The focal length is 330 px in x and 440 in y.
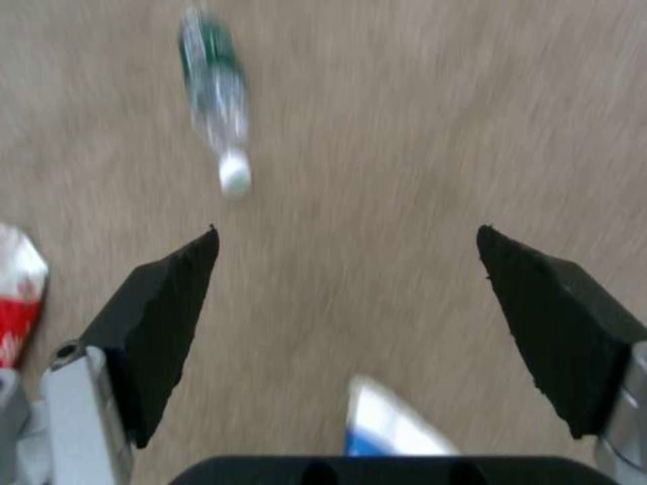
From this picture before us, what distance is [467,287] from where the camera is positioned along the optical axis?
24.5 cm

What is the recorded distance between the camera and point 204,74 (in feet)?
1.081

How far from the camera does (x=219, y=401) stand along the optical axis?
0.283m

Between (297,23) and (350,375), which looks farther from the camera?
(297,23)

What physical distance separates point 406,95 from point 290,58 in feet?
0.432

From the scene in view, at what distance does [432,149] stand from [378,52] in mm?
98

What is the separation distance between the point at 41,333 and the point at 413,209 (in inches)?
16.32

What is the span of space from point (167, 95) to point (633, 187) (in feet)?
1.480

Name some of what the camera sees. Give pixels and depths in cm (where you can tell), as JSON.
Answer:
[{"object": "bottle", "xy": [214, 122], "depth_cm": 32.4}, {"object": "carton", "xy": [391, 425]}]

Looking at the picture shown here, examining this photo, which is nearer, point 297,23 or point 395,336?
point 395,336

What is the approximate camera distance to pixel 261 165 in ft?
1.079

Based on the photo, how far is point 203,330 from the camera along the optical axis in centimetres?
30.4

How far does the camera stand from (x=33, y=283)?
376 millimetres

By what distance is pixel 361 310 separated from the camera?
26.4cm

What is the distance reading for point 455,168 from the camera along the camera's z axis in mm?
269

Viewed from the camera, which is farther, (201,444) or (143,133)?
(143,133)

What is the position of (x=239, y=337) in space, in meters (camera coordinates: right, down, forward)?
(-0.075, 0.067, 0.292)

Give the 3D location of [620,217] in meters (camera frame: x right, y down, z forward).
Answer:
(0.206, -0.010, 0.225)
